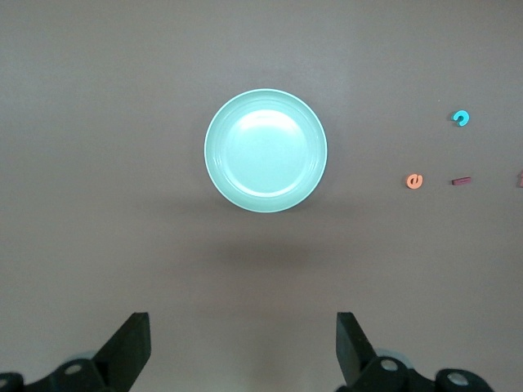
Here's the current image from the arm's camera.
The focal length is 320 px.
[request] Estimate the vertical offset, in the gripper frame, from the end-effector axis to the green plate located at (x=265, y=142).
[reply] up: 125 mm
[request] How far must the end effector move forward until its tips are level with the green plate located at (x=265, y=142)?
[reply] 374 mm
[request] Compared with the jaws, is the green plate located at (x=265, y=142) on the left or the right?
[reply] right
